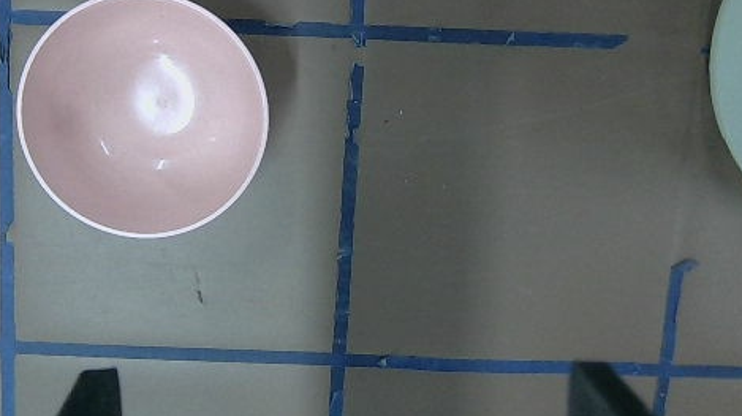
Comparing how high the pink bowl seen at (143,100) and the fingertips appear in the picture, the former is higher.
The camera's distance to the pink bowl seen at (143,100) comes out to 496 mm.
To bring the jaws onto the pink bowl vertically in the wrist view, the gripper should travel 37 mm up.
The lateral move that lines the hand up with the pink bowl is 107 mm to the left.
